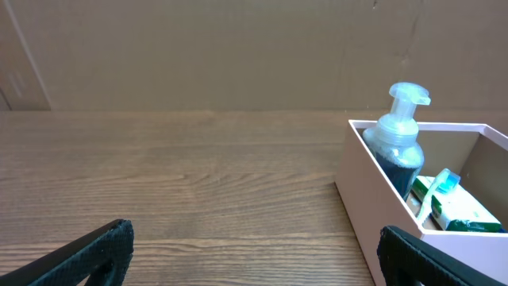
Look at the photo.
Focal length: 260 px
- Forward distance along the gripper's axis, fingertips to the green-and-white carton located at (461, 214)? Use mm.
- 160 mm
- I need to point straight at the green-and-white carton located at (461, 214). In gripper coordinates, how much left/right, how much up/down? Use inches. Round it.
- right: 9 in / down: 5 in
